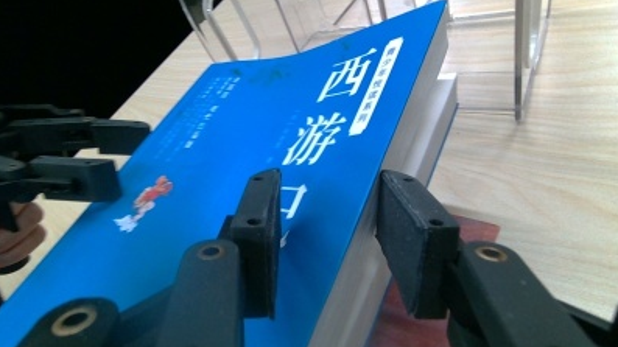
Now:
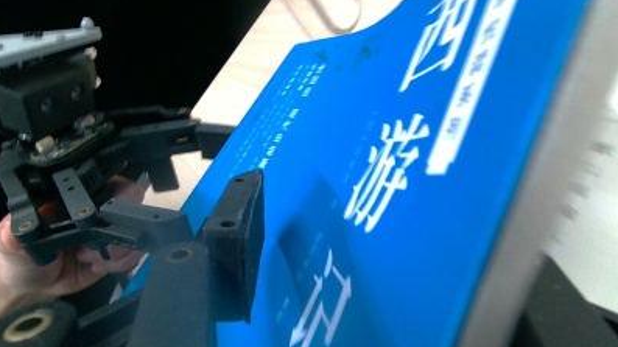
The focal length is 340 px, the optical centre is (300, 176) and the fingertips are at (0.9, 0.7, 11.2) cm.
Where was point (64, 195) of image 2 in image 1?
out of view
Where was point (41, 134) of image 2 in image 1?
out of view
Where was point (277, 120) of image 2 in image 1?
[199, 114]
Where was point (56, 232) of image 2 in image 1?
out of view
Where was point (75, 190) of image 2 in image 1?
out of view
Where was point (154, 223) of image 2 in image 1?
[87, 167]
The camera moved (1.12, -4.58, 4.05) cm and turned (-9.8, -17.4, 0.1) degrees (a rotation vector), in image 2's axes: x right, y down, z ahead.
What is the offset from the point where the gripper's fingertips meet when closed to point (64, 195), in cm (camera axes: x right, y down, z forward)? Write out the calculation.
Same point in image 1: out of view, so can't triangulate
Depth ≈ 16.3 cm
Right of the camera = (x − centre x) × depth ÷ focal length = (64 − 300) × 16.3 ÷ 340 = -11.3 cm
Down from the camera = (y − centre y) × depth ÷ focal length = (195 − 176) × 16.3 ÷ 340 = 0.9 cm
From the fingertips = (right, down, depth) − fingertips = (-11.3, 0.9, 16.3) − (0.9, 0.7, 11.2) = (-12.2, 0.2, 5.1) cm
Between the fingers? no
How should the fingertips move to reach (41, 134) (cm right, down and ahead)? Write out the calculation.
Same point in image 1: out of view, so can't triangulate
Depth ≈ 18.5 cm
Right of the camera ≈ -14.3 cm
Down from the camera ≈ -2.3 cm
From the fingertips = (right, down, depth) − fingertips = (-14.3, -2.3, 18.5) − (0.9, 0.7, 11.2) = (-15.2, -3.0, 7.3) cm
Between the fingers? no
